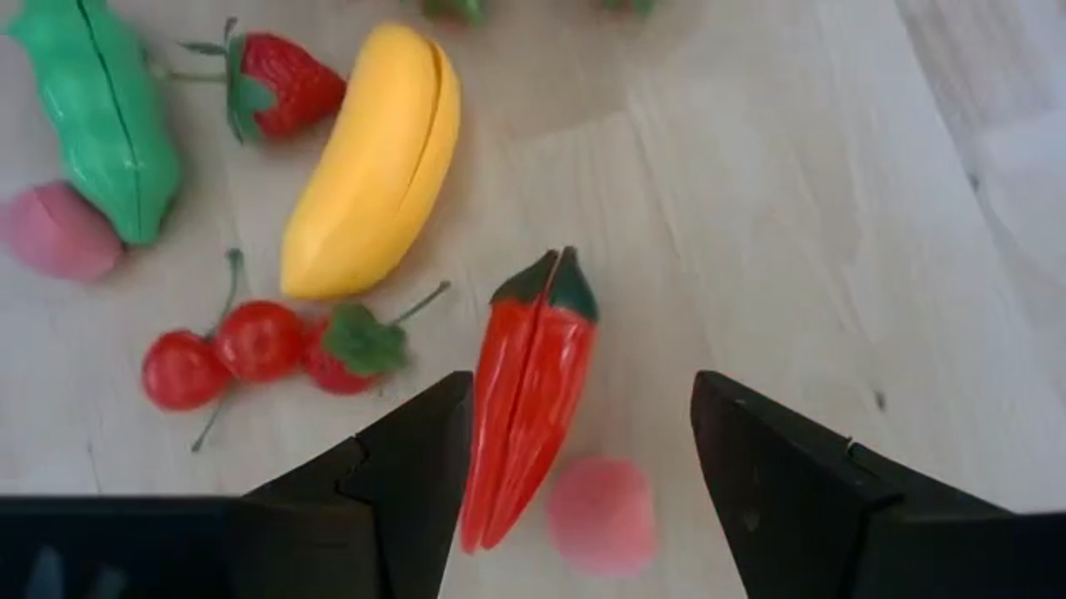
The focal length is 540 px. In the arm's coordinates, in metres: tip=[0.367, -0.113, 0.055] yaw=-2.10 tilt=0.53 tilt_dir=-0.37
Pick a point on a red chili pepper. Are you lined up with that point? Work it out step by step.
Red chili pepper: pixel (532, 391)
Going straight down, the gripper lands at: (589, 399)
Error right in the image ≈ -0.015 m
Error up in the image ≈ 0.002 m
Image right, in the arm's axes = (cos(yaw), sin(yaw)) = (cos(-2.10), sin(-2.10)) = (-0.505, -0.863)
Image up, in the arm's axes = (-sin(yaw), cos(yaw)) = (0.863, -0.505)
Move = error right * image right + error up * image up = -0.015 * (-0.505, -0.863) + 0.002 * (0.863, -0.505) = (0.009, 0.012) m
New position = tip + move = (0.367, -0.113) + (0.009, 0.012) = (0.376, -0.101) m
Distance to move = sqrt(0.009^2 + 0.012^2) = 0.015 m
Lined up (within 0.02 m)? 0.015 < 0.02, so yes
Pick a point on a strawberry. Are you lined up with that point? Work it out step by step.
Strawberry: pixel (285, 87)
Going straight down, the gripper lands at: (589, 399)
Error right in the image ≈ -0.091 m
Error up in the image ≈ 0.095 m
Image right, in the arm's axes = (cos(yaw), sin(yaw)) = (cos(-2.10), sin(-2.10)) = (-0.505, -0.863)
Image up, in the arm's axes = (-sin(yaw), cos(yaw)) = (0.863, -0.505)
Move = error right * image right + error up * image up = -0.091 * (-0.505, -0.863) + 0.095 * (0.863, -0.505) = (0.128, 0.031) m
New position = tip + move = (0.367, -0.113) + (0.128, 0.031) = (0.495, -0.082) m
Distance to move = sqrt(0.128^2 + 0.031^2) = 0.132 m
Lined up (within 0.02 m)? 0.132 >= 0.02, so no
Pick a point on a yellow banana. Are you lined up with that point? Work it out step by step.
Yellow banana: pixel (375, 158)
Going straight down, the gripper lands at: (589, 399)
Error right in the image ≈ -0.059 m
Error up in the image ≈ 0.067 m
Image right, in the arm's axes = (cos(yaw), sin(yaw)) = (cos(-2.10), sin(-2.10)) = (-0.505, -0.863)
Image up, in the arm's axes = (-sin(yaw), cos(yaw)) = (0.863, -0.505)
Move = error right * image right + error up * image up = -0.059 * (-0.505, -0.863) + 0.067 * (0.863, -0.505) = (0.088, 0.017) m
New position = tip + move = (0.367, -0.113) + (0.088, 0.017) = (0.455, -0.096) m
Distance to move = sqrt(0.088^2 + 0.017^2) = 0.090 m
Lined up (within 0.02 m)? 0.090 >= 0.02, so no
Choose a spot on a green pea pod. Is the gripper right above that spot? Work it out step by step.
Green pea pod: pixel (102, 108)
Going straight down, the gripper lands at: (589, 399)
Error right in the image ≈ -0.150 m
Error up in the image ≈ 0.090 m
Image right, in the arm's axes = (cos(yaw), sin(yaw)) = (cos(-2.10), sin(-2.10)) = (-0.505, -0.863)
Image up, in the arm's axes = (-sin(yaw), cos(yaw)) = (0.863, -0.505)
Move = error right * image right + error up * image up = -0.150 * (-0.505, -0.863) + 0.090 * (0.863, -0.505) = (0.153, 0.084) m
New position = tip + move = (0.367, -0.113) + (0.153, 0.084) = (0.520, -0.029) m
Distance to move = sqrt(0.153^2 + 0.084^2) = 0.175 m
Lined up (within 0.02 m)? 0.175 >= 0.02, so no
